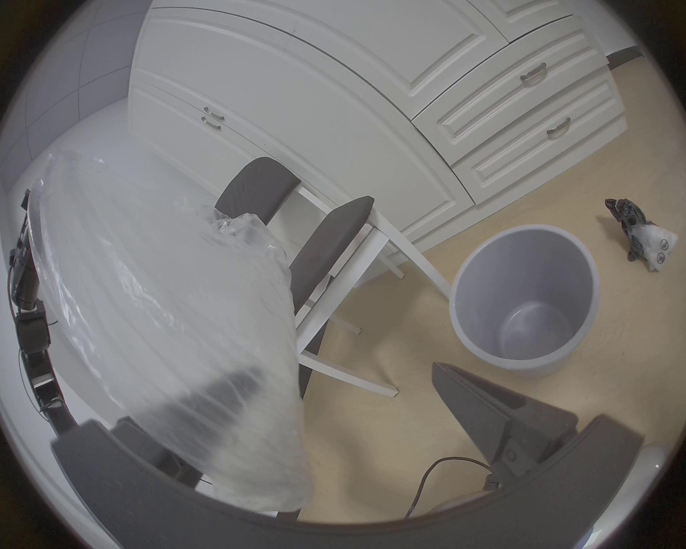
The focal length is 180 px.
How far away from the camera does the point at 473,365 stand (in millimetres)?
379

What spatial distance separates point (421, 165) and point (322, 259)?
472mm

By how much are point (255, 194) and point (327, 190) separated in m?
0.267

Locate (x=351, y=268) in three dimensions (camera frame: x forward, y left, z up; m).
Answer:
(0.363, -0.016, 0.013)

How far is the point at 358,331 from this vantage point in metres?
0.846

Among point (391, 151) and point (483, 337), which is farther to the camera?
point (391, 151)

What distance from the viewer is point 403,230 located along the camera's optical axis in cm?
73.4

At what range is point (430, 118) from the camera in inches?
15.42

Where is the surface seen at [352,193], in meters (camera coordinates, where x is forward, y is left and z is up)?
(0.662, -0.035, 0.306)

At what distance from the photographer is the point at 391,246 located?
81.5cm

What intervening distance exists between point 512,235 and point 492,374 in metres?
0.316

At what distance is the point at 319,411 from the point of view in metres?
0.736

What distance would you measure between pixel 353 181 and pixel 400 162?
0.574 feet

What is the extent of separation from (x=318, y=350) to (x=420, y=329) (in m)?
0.685

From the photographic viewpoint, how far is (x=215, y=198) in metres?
0.812

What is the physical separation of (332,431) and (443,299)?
65.5cm

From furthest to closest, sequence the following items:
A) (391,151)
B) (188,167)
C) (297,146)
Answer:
(188,167) > (297,146) > (391,151)

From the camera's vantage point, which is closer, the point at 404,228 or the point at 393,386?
the point at 393,386

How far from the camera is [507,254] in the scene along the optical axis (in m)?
0.272

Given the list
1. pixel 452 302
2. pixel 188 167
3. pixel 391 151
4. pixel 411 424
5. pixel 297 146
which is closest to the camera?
pixel 452 302

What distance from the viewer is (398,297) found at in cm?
77.7

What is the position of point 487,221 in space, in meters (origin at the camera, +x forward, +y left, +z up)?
(0.574, -0.541, 0.202)

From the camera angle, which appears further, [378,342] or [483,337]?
[378,342]
